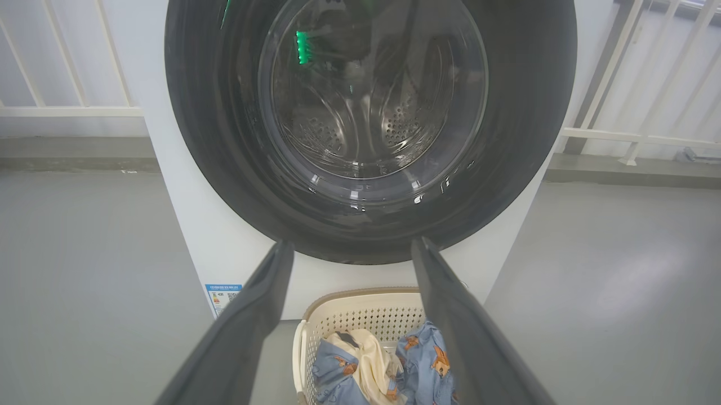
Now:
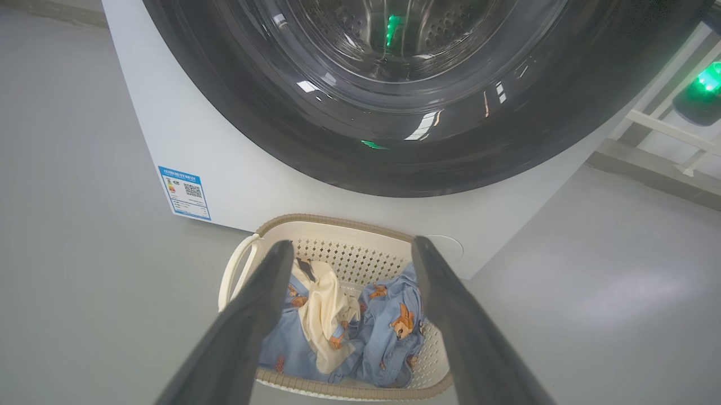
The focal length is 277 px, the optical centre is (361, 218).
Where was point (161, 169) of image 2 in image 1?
[207, 286]
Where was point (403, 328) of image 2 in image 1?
[442, 366]
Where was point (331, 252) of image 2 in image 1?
[361, 318]
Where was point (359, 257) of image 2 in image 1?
[386, 317]
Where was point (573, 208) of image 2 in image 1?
[547, 222]
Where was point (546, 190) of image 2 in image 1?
[513, 225]
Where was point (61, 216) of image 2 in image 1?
[115, 350]
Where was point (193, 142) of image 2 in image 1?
[236, 258]
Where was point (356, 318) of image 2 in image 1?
[400, 370]
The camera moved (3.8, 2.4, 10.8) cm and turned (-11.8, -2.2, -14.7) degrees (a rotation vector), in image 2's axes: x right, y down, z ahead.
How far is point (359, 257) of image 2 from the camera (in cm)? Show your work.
Same point in image 1: (386, 317)
Lens distortion: small
Without the rotation = (386, 317) rotated by (11.8, 2.2, 14.7) degrees = (377, 261)
Disparity in x = 377 - 359 = 18 px
Pixels from centre = 377 - 361 = 16 px
Depth = (focal length * move right - pixels from centre * move ahead) / disparity = (277 * 3.8 - 16 * 10.8) / 18 = (1052.6 - 172.8) / 18 = 879.8 / 18 = 48.9 cm
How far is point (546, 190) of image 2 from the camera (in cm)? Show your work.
Same point in image 1: (513, 225)
Lens distortion: small
Without the rotation = (513, 225) rotated by (11.8, 2.2, 14.7) degrees = (528, 209)
Disparity in y = 209 - 190 = 19 px
Pixels from centre = 209 - 218 = -9 px
Depth = (focal length * move down - pixels from centre * move ahead) / disparity = (277 * 2.4 - (-9) * 10.8) / 19 = (664.8 - (-97.2)) / 19 = 762 / 19 = 40.1 cm
